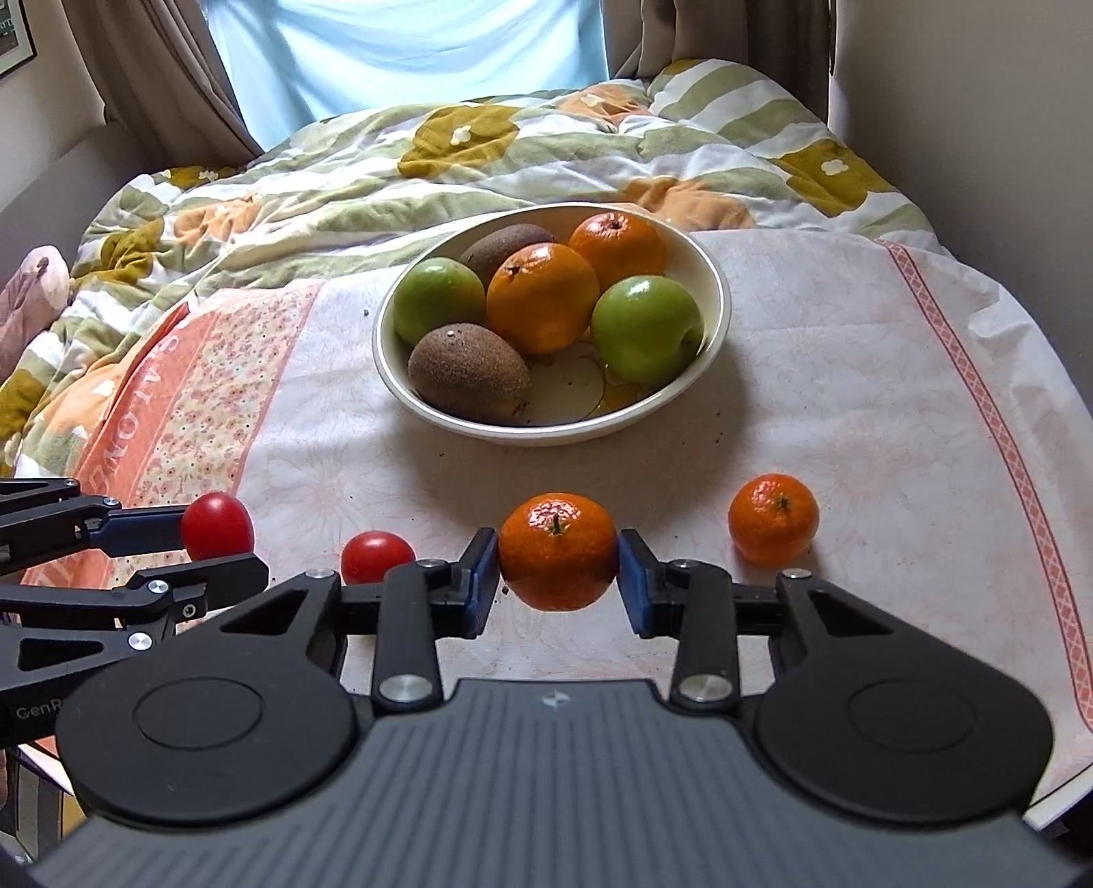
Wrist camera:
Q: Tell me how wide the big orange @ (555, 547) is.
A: Approximately 29 mm.
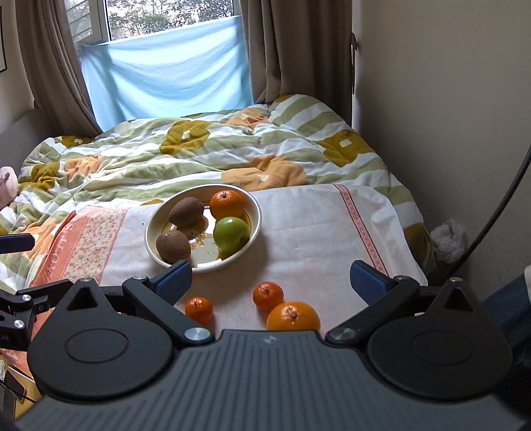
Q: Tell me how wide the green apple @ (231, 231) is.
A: Approximately 53 mm.
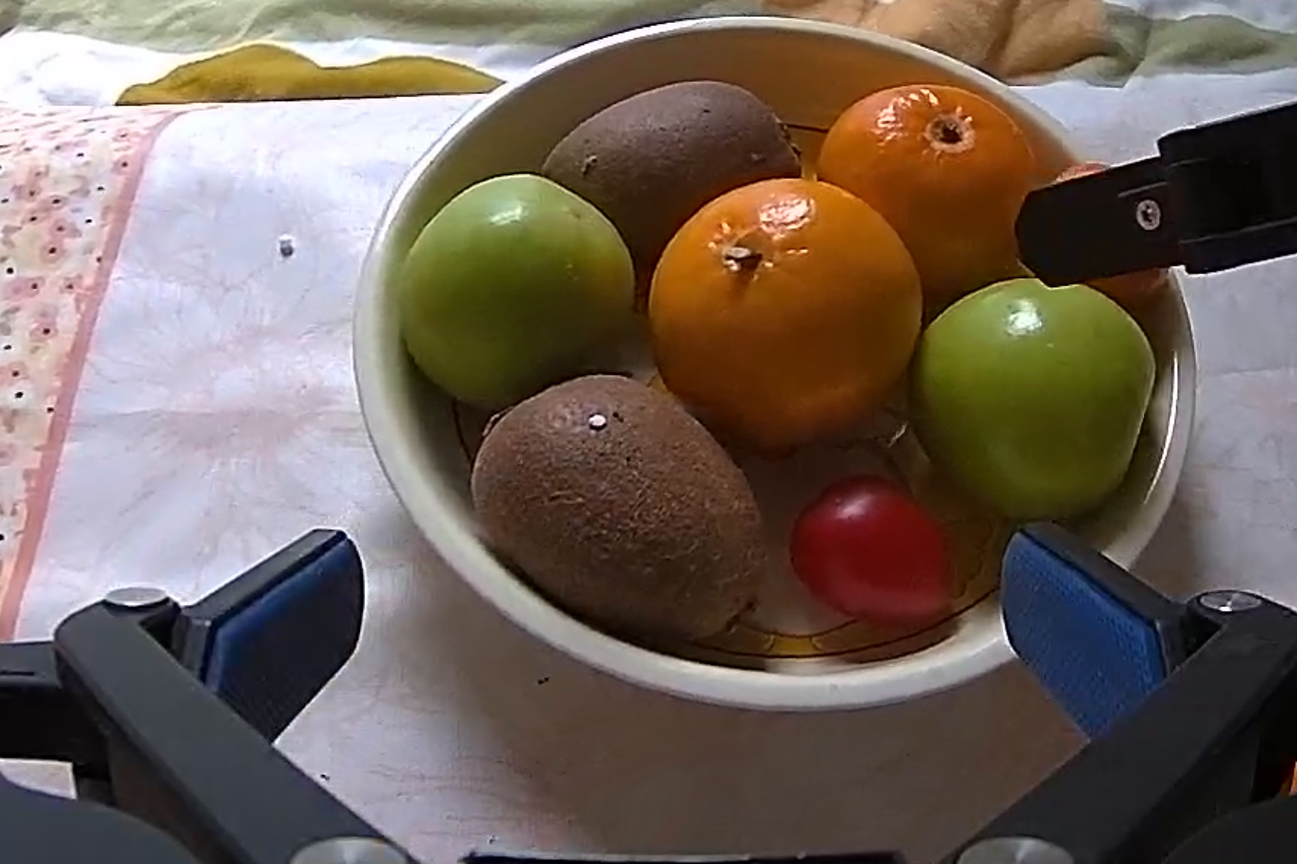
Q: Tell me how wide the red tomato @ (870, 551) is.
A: Approximately 36 mm.
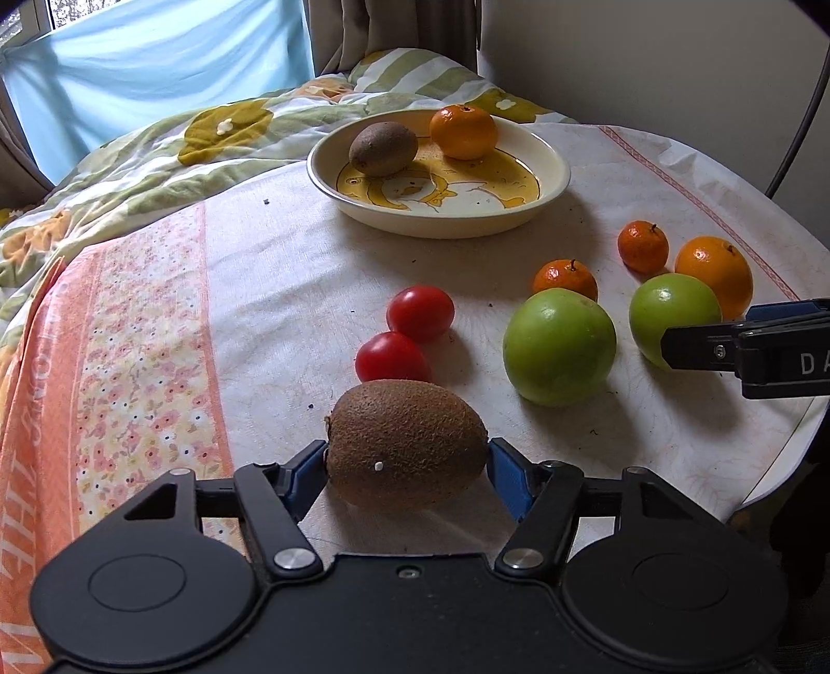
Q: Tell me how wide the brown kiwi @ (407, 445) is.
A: Approximately 54 mm.
